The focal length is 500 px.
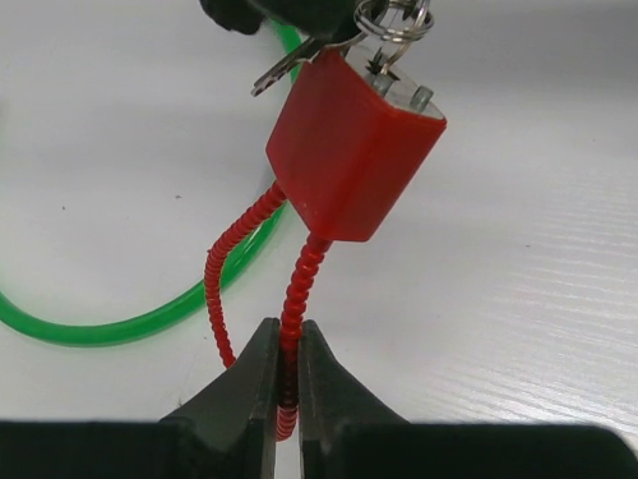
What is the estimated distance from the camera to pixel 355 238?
0.099m

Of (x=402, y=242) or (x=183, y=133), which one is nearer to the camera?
(x=402, y=242)

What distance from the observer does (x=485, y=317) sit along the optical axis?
8.98 inches

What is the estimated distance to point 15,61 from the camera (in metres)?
0.431

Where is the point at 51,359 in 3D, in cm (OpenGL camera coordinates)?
(-16.5, -7.4, -29.4)

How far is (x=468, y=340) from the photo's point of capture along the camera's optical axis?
0.742 ft

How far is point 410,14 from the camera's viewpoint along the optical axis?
86 mm

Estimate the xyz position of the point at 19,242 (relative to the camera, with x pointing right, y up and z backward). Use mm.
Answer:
(-213, -2, -342)

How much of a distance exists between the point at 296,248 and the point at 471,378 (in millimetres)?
112

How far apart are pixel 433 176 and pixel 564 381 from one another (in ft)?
0.383

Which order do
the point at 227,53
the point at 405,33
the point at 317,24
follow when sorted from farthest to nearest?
the point at 227,53 → the point at 405,33 → the point at 317,24

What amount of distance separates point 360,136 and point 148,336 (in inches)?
9.11

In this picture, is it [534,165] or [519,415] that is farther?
[534,165]

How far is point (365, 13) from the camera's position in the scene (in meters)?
0.087

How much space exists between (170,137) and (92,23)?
6.52 inches

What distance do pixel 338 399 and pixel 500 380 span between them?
0.506 feet

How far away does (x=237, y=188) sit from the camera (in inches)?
11.83

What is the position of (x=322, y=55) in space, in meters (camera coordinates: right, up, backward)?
(0.001, 0.034, -0.095)

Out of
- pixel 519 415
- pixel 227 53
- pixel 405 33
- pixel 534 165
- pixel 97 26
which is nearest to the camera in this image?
pixel 405 33

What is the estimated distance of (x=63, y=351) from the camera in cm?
29.3

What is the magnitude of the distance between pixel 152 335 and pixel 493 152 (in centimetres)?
21.1

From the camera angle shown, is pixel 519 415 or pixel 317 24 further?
pixel 519 415

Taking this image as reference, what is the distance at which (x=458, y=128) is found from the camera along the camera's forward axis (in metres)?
0.271
